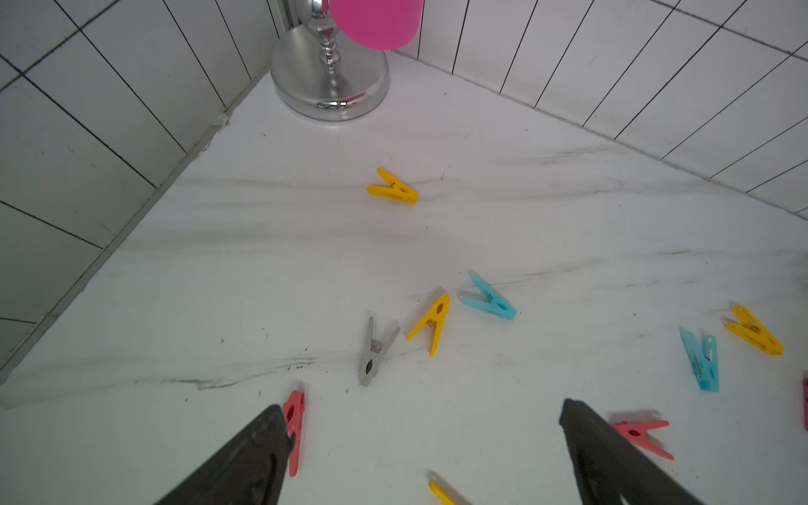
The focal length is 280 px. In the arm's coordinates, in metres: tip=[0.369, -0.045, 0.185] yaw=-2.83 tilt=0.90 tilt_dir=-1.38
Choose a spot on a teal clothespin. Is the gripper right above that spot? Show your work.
Teal clothespin: at (490, 304)
Going straight down, the gripper lands at: (385, 397)
Error right in the picture ≈ 0.101 m
Error up in the picture ≈ 0.080 m
Picture right, in the arm's axes = (cos(yaw), sin(yaw)) = (cos(-2.83), sin(-2.83)) = (-0.952, -0.307)
Picture up, in the arm's axes = (-sin(yaw), cos(yaw)) = (0.307, -0.952)
Move = error right * picture right + error up * picture up = 0.101 * (-0.952, -0.307) + 0.080 * (0.307, -0.952) = (-0.072, -0.107) m
New position = tip + move = (0.369, -0.045) + (-0.072, -0.107) = (0.297, -0.152) m
Length of the move = sqrt((-0.072)^2 + (-0.107)^2) = 0.129 m
Lined up (within 0.02 m)? 0.129 >= 0.02, so no
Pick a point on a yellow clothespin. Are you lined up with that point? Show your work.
Yellow clothespin: at (432, 320)
Going straight down, the gripper lands at: (385, 397)
Error right in the picture ≈ 0.042 m
Error up in the picture ≈ 0.063 m
Picture right, in the arm's axes = (cos(yaw), sin(yaw)) = (cos(-2.83), sin(-2.83)) = (-0.952, -0.307)
Picture up, in the arm's axes = (-sin(yaw), cos(yaw)) = (0.307, -0.952)
Move = error right * picture right + error up * picture up = 0.042 * (-0.952, -0.307) + 0.063 * (0.307, -0.952) = (-0.021, -0.073) m
New position = tip + move = (0.369, -0.045) + (-0.021, -0.073) = (0.348, -0.118) m
Length of the move = sqrt((-0.021)^2 + (-0.073)^2) = 0.076 m
Lined up (within 0.02 m)? 0.076 >= 0.02, so no
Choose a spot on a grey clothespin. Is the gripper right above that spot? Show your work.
Grey clothespin: at (373, 352)
Going straight down, the gripper lands at: (385, 397)
Error right in the picture ≈ -0.013 m
Error up in the picture ≈ 0.036 m
Picture right, in the arm's axes = (cos(yaw), sin(yaw)) = (cos(-2.83), sin(-2.83)) = (-0.952, -0.307)
Picture up, in the arm's axes = (-sin(yaw), cos(yaw)) = (0.307, -0.952)
Move = error right * picture right + error up * picture up = -0.013 * (-0.952, -0.307) + 0.036 * (0.307, -0.952) = (0.023, -0.030) m
New position = tip + move = (0.369, -0.045) + (0.023, -0.030) = (0.392, -0.075) m
Length of the move = sqrt(0.023^2 + (-0.030)^2) = 0.038 m
Lined up (within 0.02 m)? 0.038 >= 0.02, so no
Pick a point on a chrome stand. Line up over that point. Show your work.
Chrome stand: at (330, 83)
Going straight down, the gripper lands at: (385, 397)
Error right in the picture ≈ -0.085 m
Error up in the picture ≈ 0.333 m
Picture right, in the arm's axes = (cos(yaw), sin(yaw)) = (cos(-2.83), sin(-2.83)) = (-0.952, -0.307)
Picture up, in the arm's axes = (-sin(yaw), cos(yaw)) = (0.307, -0.952)
Move = error right * picture right + error up * picture up = -0.085 * (-0.952, -0.307) + 0.333 * (0.307, -0.952) = (0.183, -0.291) m
New position = tip + move = (0.369, -0.045) + (0.183, -0.291) = (0.552, -0.336) m
Length of the move = sqrt(0.183^2 + (-0.291)^2) = 0.344 m
Lined up already (within 0.02 m)? 0.344 >= 0.02, so no
